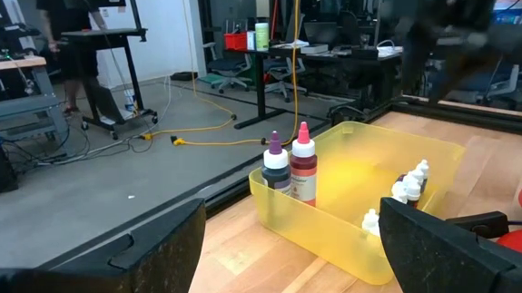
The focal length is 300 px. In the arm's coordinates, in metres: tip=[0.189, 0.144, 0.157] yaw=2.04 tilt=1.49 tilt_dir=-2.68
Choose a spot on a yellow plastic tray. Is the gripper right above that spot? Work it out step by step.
Yellow plastic tray: pixel (368, 153)
Going straight down, the gripper lands: below the picture
Offset right in the picture: about 0.162 m
Offset up in the picture: about 0.371 m
Picture right, in the arm's axes = (cos(yaw), sin(yaw)) = (cos(2.04), sin(2.04)) = (-0.452, 0.892)
Picture up, in the arm's axes = (-sin(yaw), cos(yaw)) = (-0.892, -0.452)
Move = offset right * picture right + offset up * picture up = 0.162 * (-0.452, 0.892) + 0.371 * (-0.892, -0.452) = (-0.404, -0.023) m
Goal = tip + move = (0.189, 0.144) + (-0.404, -0.023) = (-0.215, 0.121) m
Length of the move = sqrt((-0.404)^2 + (-0.023)^2) = 0.405 m
Lined up (within 0.02 m)? 0.405 >= 0.02, so no
